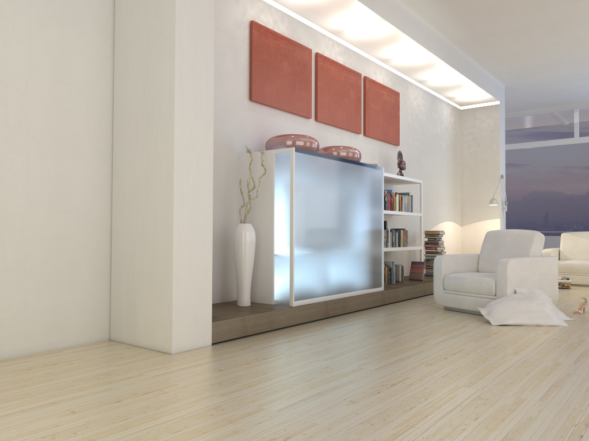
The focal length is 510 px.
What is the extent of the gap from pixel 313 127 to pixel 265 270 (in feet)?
6.70

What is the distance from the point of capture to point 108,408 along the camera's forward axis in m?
2.32

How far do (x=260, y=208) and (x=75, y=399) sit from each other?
2549 mm

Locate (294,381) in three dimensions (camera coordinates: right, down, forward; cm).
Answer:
(0, 87, 276)

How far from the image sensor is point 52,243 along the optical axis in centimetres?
347

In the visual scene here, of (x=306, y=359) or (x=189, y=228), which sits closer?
(x=306, y=359)

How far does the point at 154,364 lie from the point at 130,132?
1.66 m

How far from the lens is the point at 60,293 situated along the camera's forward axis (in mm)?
3506

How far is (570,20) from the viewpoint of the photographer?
662cm

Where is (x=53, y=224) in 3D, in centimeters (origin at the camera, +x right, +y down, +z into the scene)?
(-164, 3, 347)

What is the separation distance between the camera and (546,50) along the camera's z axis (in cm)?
767

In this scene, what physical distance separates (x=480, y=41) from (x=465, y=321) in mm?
4529

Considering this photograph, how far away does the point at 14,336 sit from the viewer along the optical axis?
327 cm

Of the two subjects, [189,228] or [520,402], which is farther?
[189,228]

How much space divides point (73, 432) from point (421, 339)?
262cm

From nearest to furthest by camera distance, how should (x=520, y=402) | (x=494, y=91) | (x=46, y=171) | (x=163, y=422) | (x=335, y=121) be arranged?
(x=163, y=422) < (x=520, y=402) < (x=46, y=171) < (x=335, y=121) < (x=494, y=91)

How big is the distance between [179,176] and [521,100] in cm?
923

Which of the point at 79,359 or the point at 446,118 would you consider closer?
the point at 79,359

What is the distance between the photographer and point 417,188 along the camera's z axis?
813 cm

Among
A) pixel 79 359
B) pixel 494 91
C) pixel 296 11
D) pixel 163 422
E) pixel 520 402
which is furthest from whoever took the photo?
pixel 494 91

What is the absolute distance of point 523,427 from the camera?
2117 mm

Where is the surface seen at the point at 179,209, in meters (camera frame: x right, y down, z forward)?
(-0.77, -0.08, 3.42)

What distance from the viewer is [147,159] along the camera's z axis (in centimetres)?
356
